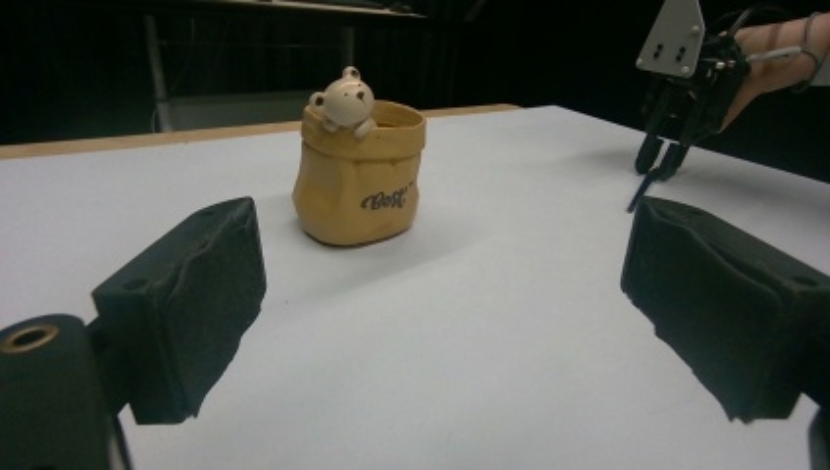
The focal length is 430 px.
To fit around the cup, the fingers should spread 7 cm.
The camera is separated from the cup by 25 cm.
